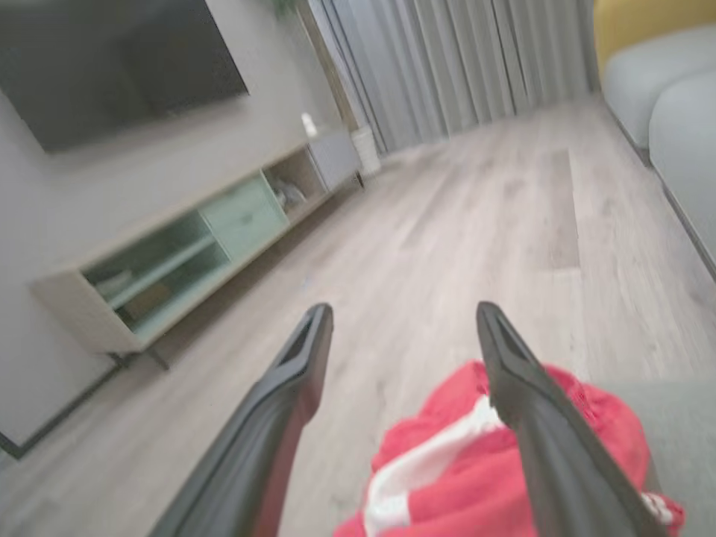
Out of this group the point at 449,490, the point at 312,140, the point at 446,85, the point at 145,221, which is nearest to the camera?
the point at 449,490

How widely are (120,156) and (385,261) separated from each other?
1.327 m

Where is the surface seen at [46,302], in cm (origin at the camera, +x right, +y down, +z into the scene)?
(-119.3, 13.2, 150.6)

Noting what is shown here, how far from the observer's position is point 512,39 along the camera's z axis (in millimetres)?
2835

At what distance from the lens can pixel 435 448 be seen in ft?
0.682

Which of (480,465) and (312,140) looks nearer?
(480,465)

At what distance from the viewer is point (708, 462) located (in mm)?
203

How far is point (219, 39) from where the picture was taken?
7.414 ft

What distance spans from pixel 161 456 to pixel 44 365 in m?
0.792

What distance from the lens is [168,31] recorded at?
200.7 cm

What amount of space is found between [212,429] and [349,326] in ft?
1.666

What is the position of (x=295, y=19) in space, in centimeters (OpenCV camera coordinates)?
(-48.5, -197.2, 300.6)

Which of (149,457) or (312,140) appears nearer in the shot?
(149,457)

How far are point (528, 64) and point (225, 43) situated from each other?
2.263 meters

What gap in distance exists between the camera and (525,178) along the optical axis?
1.755m

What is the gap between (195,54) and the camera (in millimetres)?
2119

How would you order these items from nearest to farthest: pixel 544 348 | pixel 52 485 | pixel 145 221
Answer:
1. pixel 544 348
2. pixel 52 485
3. pixel 145 221

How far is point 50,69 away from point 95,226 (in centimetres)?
62.8

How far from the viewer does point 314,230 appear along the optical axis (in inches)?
96.33

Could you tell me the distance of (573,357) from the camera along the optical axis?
761 mm

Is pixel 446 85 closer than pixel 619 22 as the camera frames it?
No

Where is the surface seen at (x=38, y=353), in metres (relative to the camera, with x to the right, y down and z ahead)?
(-1.222, 0.329, 1.489)

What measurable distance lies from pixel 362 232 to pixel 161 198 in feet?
3.345
